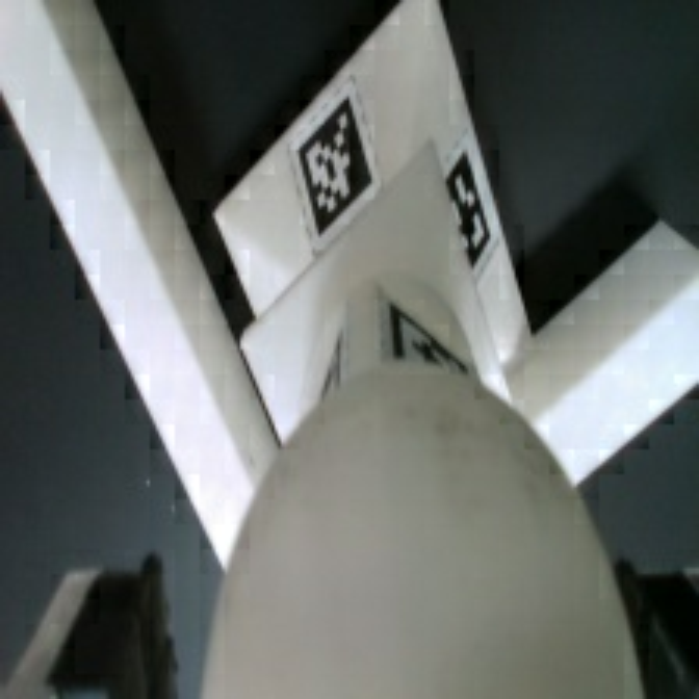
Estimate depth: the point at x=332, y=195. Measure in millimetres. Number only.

161

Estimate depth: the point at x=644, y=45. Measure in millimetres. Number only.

171

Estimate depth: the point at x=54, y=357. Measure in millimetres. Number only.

195

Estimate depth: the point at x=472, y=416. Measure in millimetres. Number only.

61

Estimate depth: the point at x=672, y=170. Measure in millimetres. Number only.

180

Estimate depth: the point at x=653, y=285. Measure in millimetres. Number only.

167

